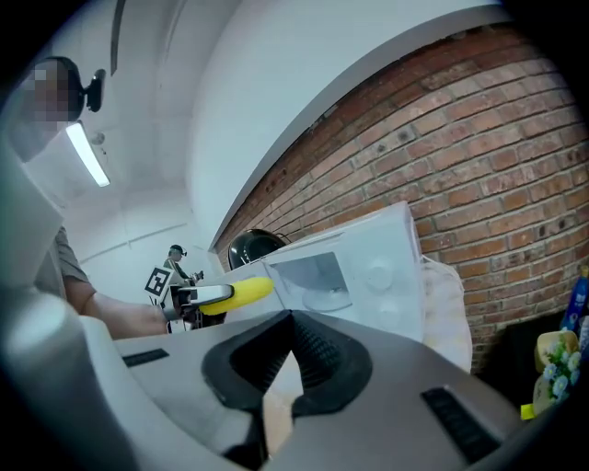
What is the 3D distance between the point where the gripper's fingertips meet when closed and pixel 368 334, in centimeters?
6.5

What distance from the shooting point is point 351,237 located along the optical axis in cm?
20.3

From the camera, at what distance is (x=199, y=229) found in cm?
251.6

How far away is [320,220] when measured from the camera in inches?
24.99

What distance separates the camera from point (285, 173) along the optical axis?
2.278 ft

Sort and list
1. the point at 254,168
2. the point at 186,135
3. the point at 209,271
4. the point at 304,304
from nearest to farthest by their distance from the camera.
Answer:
the point at 304,304 → the point at 254,168 → the point at 186,135 → the point at 209,271

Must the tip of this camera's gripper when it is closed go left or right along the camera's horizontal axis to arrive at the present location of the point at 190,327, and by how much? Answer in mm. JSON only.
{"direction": "left", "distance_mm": 185}

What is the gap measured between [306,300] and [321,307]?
0.276 feet

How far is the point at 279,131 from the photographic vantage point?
46.4 cm

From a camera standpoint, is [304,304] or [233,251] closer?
[304,304]

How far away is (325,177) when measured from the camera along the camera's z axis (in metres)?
0.55

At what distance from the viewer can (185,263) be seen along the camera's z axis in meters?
2.26

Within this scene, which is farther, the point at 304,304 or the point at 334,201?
the point at 334,201

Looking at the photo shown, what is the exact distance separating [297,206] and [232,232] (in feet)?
3.60

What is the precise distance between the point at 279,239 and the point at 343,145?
48.4 centimetres

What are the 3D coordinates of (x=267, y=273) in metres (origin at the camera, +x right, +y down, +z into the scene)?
(-0.096, 0.124, 0.477)

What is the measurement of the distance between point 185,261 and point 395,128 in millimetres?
3214

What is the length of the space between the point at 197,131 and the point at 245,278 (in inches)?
74.01

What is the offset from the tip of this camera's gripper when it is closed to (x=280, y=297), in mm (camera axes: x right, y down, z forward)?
(-45, 166, 382)

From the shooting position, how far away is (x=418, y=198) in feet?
1.11

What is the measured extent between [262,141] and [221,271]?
2.62m

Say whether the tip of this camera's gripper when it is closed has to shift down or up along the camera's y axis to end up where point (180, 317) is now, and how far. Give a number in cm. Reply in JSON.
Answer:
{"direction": "down", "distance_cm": 8.6}

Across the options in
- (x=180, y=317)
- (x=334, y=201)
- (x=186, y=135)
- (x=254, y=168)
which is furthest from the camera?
(x=186, y=135)

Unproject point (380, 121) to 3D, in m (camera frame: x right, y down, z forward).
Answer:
(0.282, -0.382, 0.331)

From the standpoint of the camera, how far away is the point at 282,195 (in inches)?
29.91

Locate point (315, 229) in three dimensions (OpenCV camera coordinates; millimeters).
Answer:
(102, -44, 675)

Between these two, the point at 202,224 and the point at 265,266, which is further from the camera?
the point at 202,224
